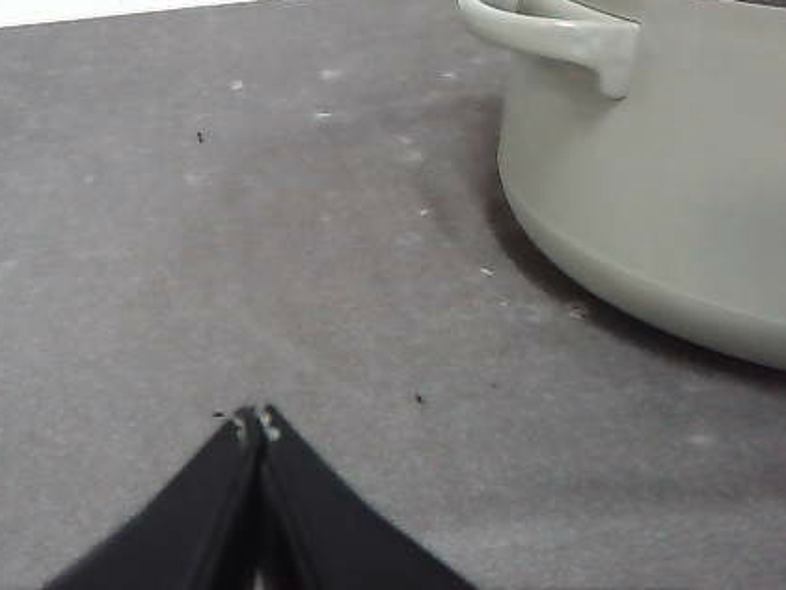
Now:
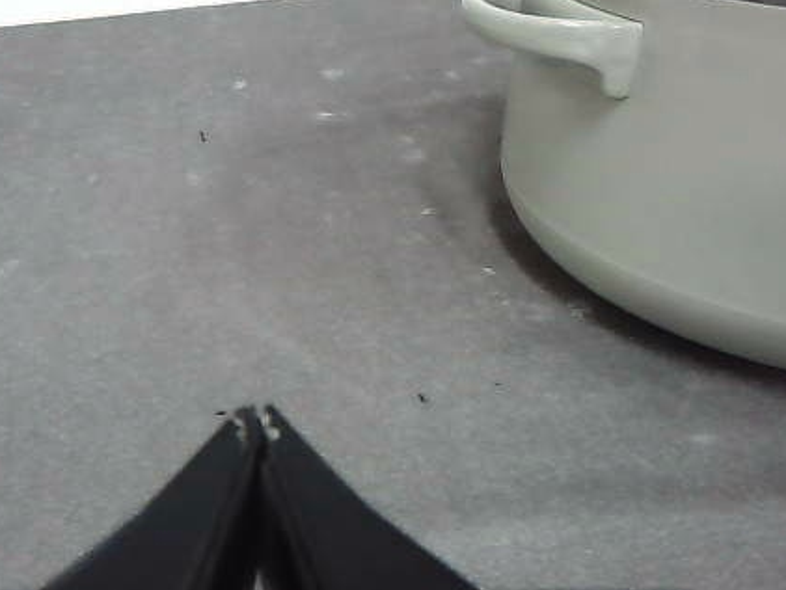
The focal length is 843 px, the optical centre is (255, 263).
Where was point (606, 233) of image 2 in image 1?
[604, 234]
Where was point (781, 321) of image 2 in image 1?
[779, 322]
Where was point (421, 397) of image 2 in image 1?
[419, 398]
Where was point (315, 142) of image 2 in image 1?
[313, 142]
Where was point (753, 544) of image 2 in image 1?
[751, 546]
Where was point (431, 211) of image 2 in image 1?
[429, 212]
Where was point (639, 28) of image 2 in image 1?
[636, 29]
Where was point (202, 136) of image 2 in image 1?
[199, 137]
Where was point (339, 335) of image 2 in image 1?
[337, 337]
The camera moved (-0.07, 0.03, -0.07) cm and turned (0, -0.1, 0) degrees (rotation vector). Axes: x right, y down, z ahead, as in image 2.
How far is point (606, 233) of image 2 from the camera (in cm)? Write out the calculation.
Same point in image 1: (604, 234)
Lens distortion: small
Corrected for the turn = (604, 234) rotated by (0, 0.1, 0) degrees = (606, 234)
Shift in y = 234 - 233 = 1 px, too small to triangulate
Estimated depth ~ 30.0 cm
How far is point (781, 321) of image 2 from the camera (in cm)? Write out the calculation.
Same point in image 1: (779, 322)
Lens distortion: small
Corrected for the turn = (779, 322) rotated by (0, 0.1, 0) degrees = (781, 322)
Shift in y = 322 - 321 = 1 px, too small to triangulate
Estimated depth ~ 26.5 cm
